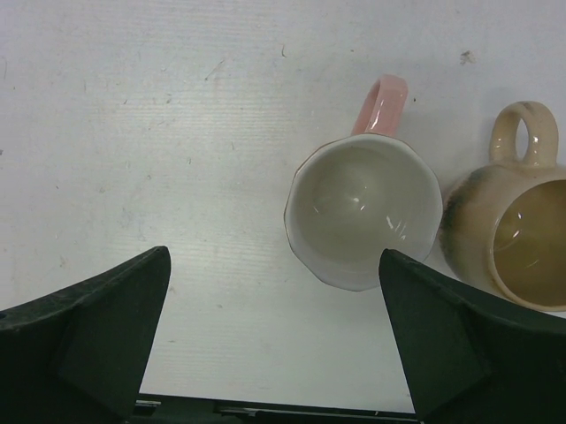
Q1. Which side of the brown mug at (525,247), right or left as the camera sees it, would you poke so that it slides farther from the pink mug at (364,198)?
A1. left

Q2. To bring the pink mug at (364,198) within the gripper's grasp, should the gripper travel toward the camera image's left side?
A2. no

Q3. If someone blew on the brown mug at (525,247) from the side facing the middle of the photo, which way would it drift in the image, left or right?
A3. right

